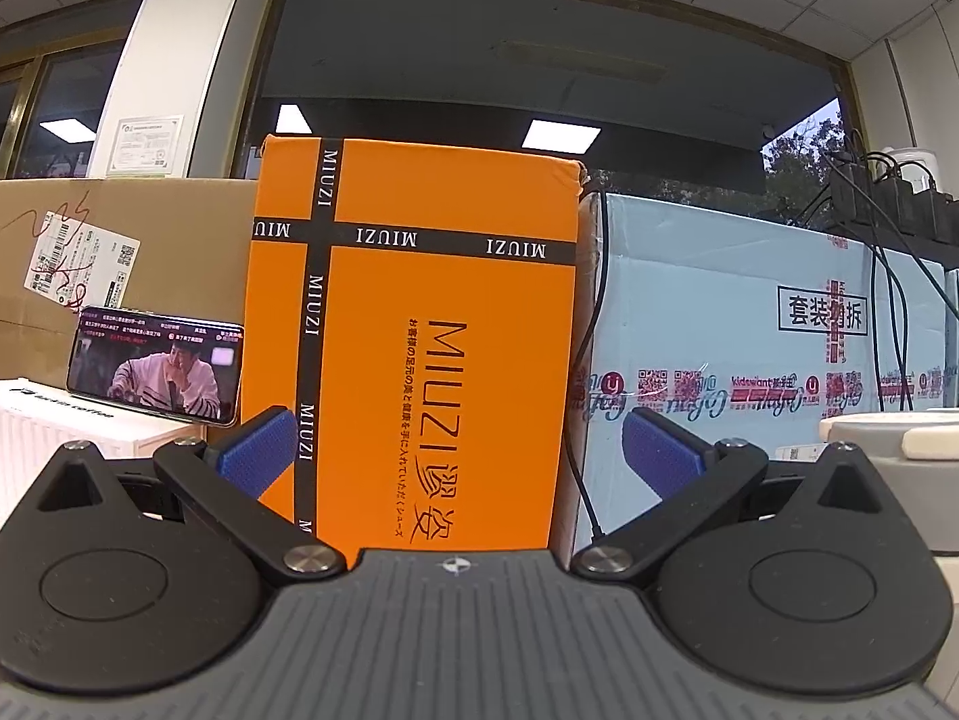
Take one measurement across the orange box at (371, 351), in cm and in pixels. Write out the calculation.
Actual size: about 20.7 cm
Endpoints: (246, 342), (567, 366)
Size in the image = sqrt((567 - 246)^2 + (366 - 342)^2) = 322 px
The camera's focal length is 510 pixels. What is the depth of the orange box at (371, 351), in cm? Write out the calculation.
Distance from the camera = focal length * actual size / size in the image = 510 * 20.7 / 322 = 32.8 cm
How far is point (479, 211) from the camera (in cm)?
31.6
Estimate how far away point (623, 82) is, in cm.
311.6
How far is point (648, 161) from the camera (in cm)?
361.6
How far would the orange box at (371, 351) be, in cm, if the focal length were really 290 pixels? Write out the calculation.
Distance from the camera = focal length * actual size / size in the image = 290 * 20.7 / 322 = 18.6 cm
